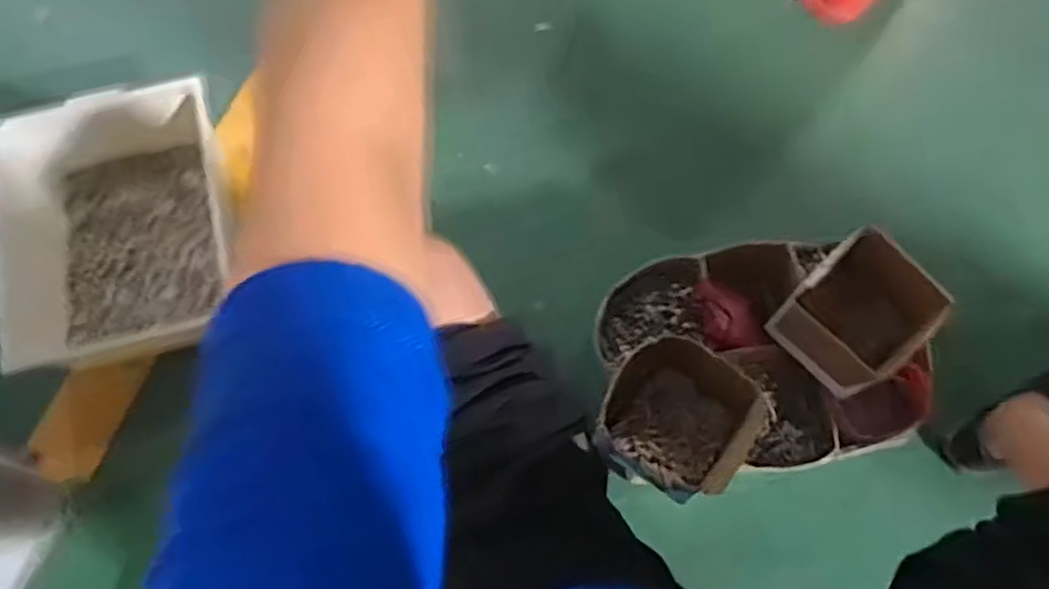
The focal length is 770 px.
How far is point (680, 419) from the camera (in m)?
0.811
